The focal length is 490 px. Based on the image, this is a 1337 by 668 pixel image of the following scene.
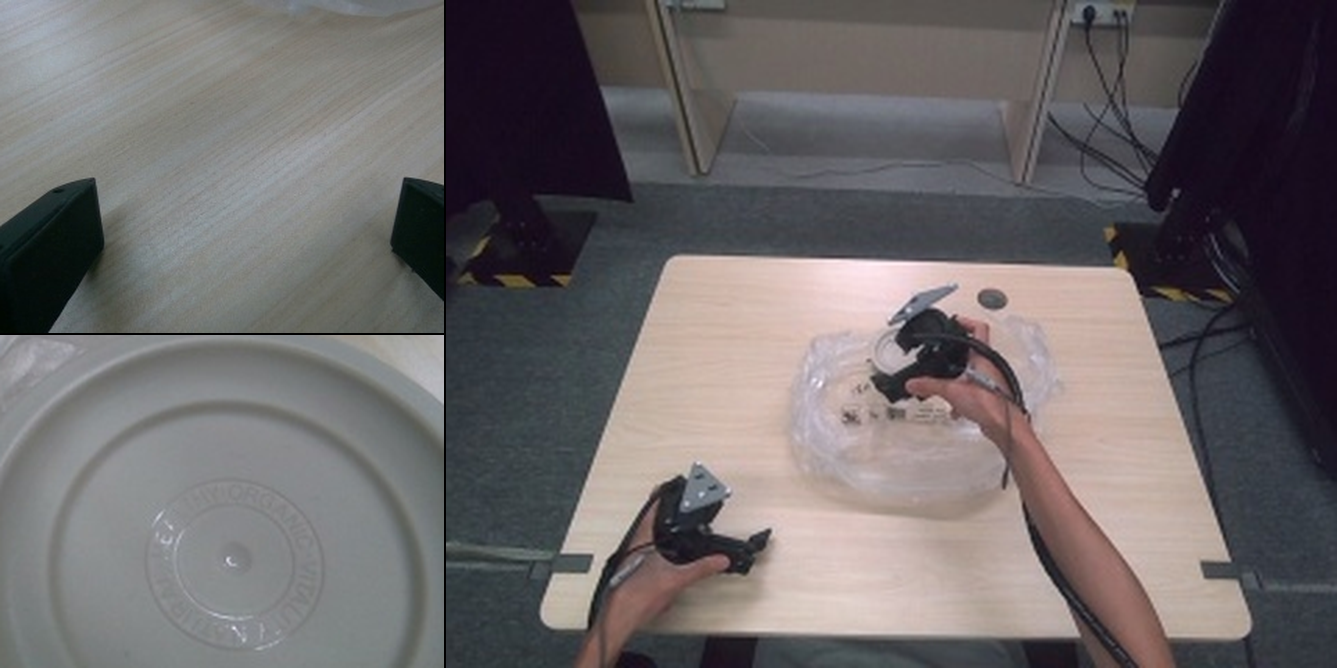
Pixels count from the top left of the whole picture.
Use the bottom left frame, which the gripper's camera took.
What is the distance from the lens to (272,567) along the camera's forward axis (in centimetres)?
7.6

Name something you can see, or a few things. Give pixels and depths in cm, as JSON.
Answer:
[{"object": "cream bowl", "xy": [239, 553], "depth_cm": 7.6}]

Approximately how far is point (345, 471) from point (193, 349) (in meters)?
0.031

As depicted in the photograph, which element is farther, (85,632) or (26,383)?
(26,383)

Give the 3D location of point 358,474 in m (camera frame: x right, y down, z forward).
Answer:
(0.021, -0.004, 0.081)

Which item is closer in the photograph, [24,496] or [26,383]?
[24,496]

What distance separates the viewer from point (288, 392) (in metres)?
0.081

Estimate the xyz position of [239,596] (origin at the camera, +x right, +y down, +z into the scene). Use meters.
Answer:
(0.002, 0.014, 0.074)

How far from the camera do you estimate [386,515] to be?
79 millimetres

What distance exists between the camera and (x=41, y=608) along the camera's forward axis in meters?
0.066

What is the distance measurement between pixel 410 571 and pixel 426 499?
0.037ft

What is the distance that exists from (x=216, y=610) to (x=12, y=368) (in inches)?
6.46

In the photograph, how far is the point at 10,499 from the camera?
0.068 metres

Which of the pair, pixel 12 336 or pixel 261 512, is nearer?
pixel 261 512

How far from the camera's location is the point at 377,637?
7.3 centimetres

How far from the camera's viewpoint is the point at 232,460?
0.080m

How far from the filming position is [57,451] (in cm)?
7.3
